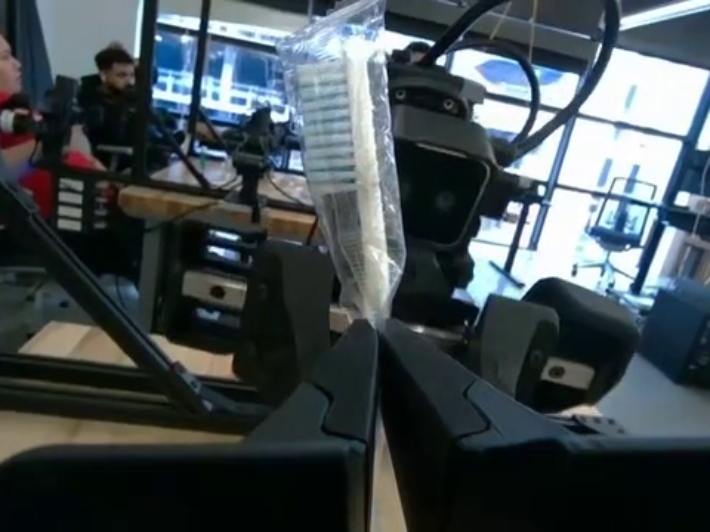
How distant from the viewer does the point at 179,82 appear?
3134 millimetres

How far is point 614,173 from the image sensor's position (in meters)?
4.53

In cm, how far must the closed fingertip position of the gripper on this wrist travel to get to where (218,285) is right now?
10.8

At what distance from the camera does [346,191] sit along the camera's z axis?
108 millimetres

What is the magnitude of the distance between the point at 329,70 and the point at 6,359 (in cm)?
52.4

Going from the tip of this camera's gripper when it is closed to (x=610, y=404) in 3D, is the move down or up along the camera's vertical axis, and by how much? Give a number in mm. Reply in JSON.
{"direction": "down", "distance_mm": 683}

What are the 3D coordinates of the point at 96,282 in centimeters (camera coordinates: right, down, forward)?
(-23.3, 1.5, 42.6)

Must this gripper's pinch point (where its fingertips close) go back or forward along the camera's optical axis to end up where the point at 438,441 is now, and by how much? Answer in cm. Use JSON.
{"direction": "back", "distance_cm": 4.2}

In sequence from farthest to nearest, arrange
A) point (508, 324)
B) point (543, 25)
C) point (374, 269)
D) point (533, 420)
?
point (543, 25) → point (508, 324) → point (374, 269) → point (533, 420)

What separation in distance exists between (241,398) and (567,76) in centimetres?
456.1

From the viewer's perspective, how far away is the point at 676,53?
14.009ft

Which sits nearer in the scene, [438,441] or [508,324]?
[438,441]

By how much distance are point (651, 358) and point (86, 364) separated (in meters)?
3.42

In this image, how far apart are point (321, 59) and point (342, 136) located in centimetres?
1.9

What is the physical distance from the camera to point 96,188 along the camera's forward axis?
144.3cm

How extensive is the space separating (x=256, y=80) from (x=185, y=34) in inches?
26.37

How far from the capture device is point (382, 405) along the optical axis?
0.314 feet

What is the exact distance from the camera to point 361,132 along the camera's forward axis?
10.8 cm

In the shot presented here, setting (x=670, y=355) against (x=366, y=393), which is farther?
(x=670, y=355)

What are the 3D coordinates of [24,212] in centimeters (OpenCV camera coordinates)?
(-28.0, -4.6, 39.5)

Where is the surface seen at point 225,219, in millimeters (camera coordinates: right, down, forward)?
(-382, -137, 1405)

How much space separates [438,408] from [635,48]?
17.097ft

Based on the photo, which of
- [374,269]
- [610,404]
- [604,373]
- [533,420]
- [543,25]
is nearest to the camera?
[533,420]

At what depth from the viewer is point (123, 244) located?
4.901ft

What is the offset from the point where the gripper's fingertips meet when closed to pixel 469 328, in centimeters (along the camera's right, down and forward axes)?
(4.0, 0.8, 8.9)

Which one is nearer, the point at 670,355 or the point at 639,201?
the point at 670,355

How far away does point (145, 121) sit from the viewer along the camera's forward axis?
1.54m
